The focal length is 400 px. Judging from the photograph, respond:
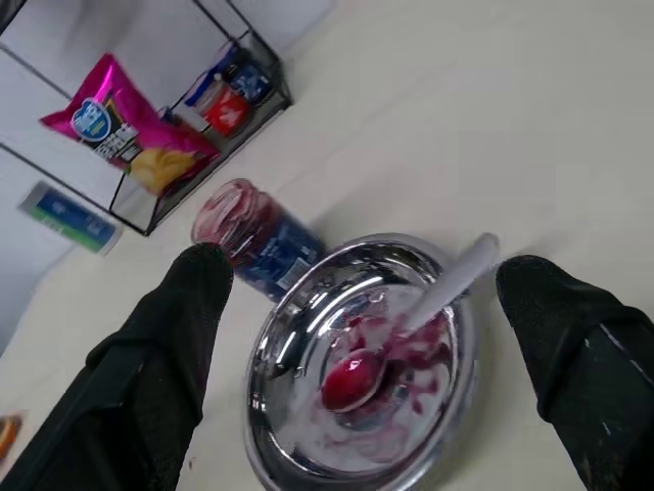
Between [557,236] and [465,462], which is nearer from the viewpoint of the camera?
[465,462]

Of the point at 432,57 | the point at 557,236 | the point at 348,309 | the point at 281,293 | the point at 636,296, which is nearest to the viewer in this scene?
the point at 636,296

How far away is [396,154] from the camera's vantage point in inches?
12.19

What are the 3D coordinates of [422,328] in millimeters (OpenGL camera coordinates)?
(50, -39, -198)

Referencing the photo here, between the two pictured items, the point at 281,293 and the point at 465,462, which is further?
the point at 281,293

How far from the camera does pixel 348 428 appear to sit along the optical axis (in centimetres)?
20.3

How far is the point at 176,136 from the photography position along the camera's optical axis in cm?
54.6

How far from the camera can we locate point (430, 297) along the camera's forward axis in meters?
0.19

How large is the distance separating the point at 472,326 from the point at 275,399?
0.13 metres

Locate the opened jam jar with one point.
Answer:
[251,232]

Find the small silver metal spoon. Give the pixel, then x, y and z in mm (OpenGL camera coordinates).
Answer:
(409, 332), at (45, -42, -203)

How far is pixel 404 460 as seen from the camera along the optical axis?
0.536 ft

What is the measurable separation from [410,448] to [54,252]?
0.97m

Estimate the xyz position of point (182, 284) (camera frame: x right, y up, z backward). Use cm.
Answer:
(-2.9, -0.7, -8.3)

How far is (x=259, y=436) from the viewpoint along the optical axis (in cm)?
22.2

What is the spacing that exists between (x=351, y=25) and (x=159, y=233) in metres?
0.39

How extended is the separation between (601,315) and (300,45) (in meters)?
0.65

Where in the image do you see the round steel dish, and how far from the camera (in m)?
[307,450], 0.208 m

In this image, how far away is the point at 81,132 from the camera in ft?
1.69

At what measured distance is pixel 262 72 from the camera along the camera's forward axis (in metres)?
0.55
